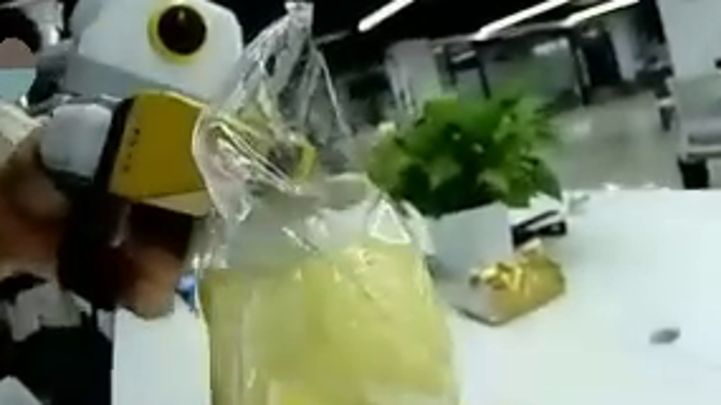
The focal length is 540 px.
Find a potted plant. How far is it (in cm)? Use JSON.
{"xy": [464, 163], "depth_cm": 85.1}
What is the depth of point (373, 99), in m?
5.34
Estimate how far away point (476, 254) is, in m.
0.87
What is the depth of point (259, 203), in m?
0.08
